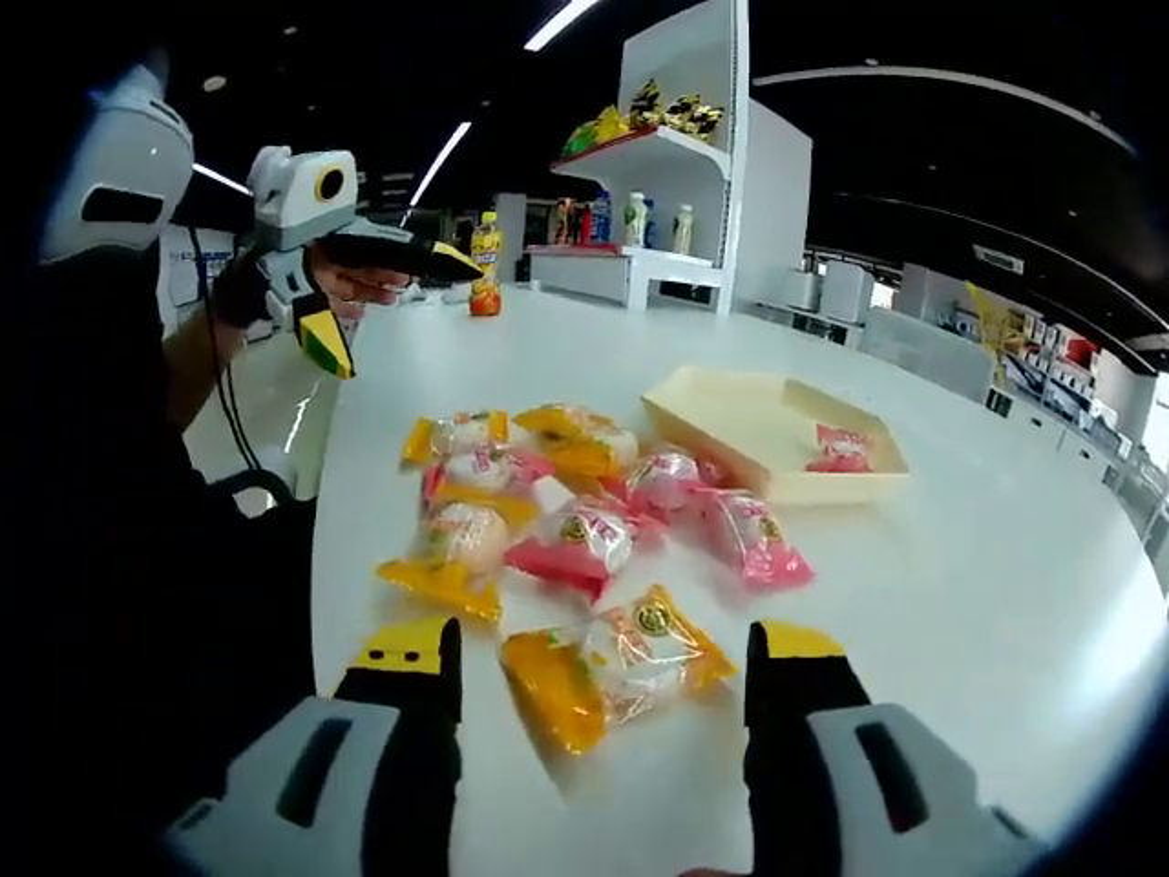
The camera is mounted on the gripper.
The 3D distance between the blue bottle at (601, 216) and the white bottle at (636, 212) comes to 22 centimeters.
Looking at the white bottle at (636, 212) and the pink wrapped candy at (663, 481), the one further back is the white bottle.
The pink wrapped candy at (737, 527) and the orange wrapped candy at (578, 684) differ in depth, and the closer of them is the orange wrapped candy.
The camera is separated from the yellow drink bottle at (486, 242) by 66 centimeters.
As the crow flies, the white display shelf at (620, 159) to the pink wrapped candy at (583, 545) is 134 centimeters.
